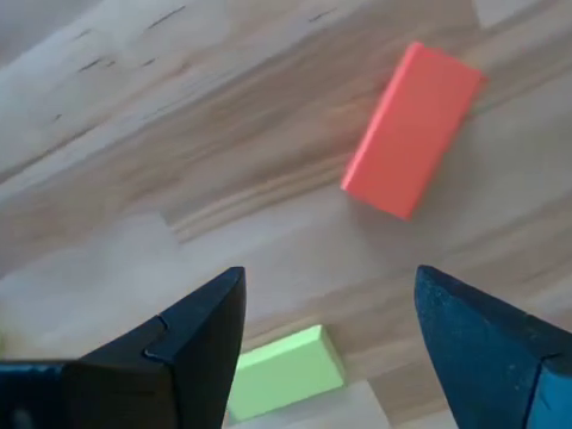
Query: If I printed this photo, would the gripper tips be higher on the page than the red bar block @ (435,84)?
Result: No
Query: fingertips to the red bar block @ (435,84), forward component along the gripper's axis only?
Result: Around 5.5 cm
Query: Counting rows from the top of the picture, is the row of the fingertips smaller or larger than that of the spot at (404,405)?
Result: Smaller
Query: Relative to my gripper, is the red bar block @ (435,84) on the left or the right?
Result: Right
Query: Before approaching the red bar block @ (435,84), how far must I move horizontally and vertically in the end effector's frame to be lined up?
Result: 4.0 cm to the right, 5.1 cm up
